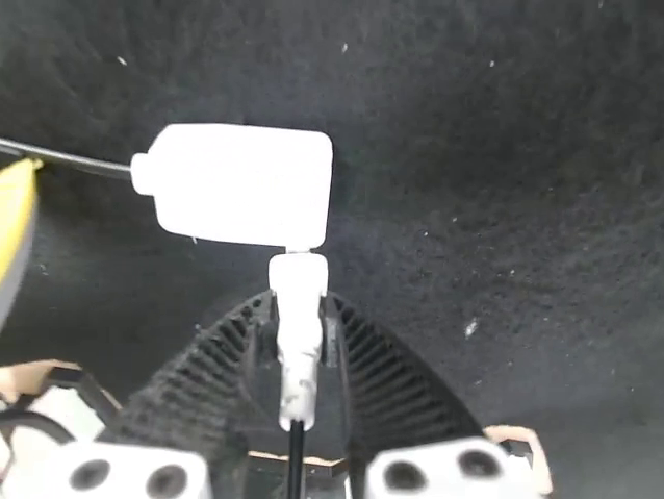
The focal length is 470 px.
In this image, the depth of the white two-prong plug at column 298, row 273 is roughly 13 centimeters.
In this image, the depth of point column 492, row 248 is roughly 16 centimeters.
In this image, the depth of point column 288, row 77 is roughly 13 centimeters.
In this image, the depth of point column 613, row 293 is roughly 18 centimeters.
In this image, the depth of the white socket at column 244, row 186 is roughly 13 centimeters.
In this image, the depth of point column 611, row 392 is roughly 22 centimeters.
